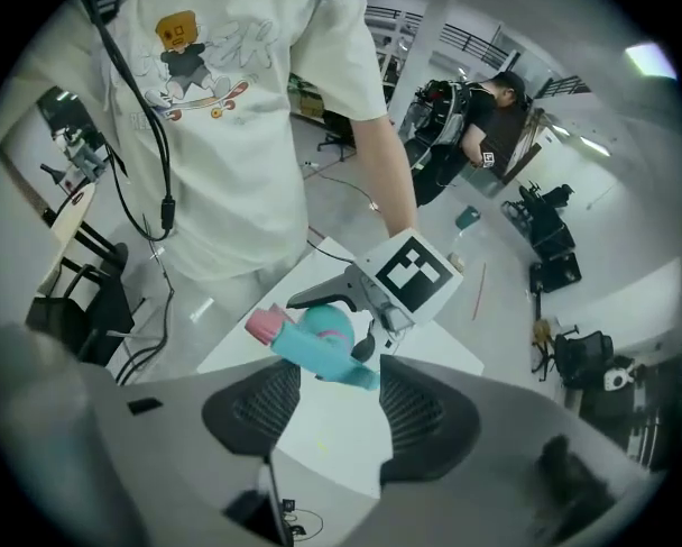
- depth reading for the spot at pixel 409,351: 19.3 inches
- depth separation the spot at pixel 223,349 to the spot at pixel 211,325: 27.7 inches
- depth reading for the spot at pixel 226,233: 10.6 inches
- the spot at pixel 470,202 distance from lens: 92.7 inches
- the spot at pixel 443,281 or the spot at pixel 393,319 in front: the spot at pixel 443,281
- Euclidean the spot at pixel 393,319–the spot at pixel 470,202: 130.8 inches
